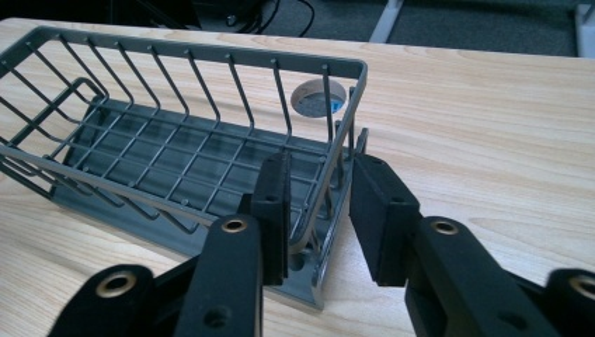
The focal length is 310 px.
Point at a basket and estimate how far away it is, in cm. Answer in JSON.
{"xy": [139, 129], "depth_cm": 23.7}
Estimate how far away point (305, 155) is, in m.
0.207
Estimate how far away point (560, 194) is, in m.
0.193
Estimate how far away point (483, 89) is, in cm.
25.0
